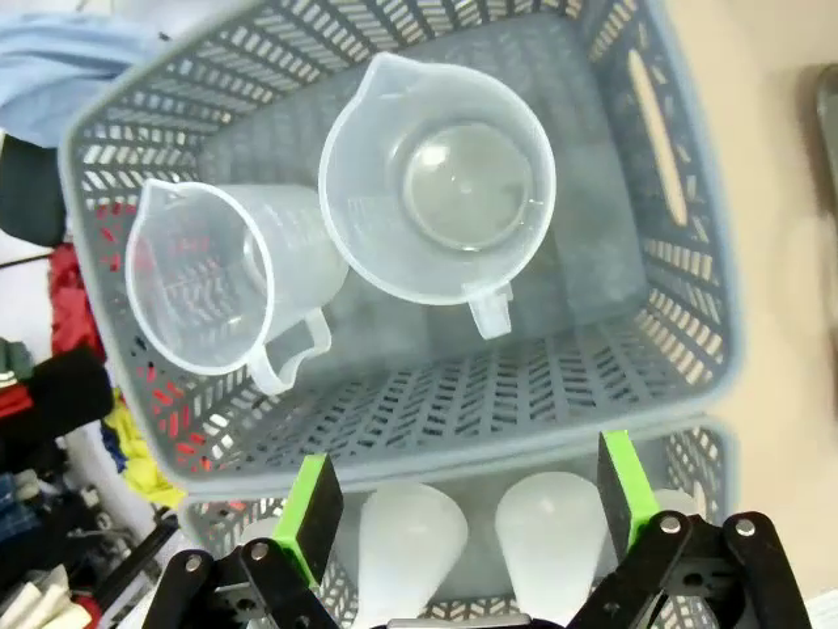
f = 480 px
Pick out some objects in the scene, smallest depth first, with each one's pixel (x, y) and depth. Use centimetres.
gray plastic basket: [701, 461]; 21.6 cm
gray plastic basket: [626, 315]; 28.4 cm
clear plastic measuring cup: [436, 184]; 29.0 cm
clear plastic measuring cup: [221, 279]; 29.8 cm
black cloth: [32, 201]; 99.1 cm
black cloth: [70, 391]; 105.7 cm
red cloth: [73, 325]; 119.5 cm
yellow cloth: [142, 473]; 127.8 cm

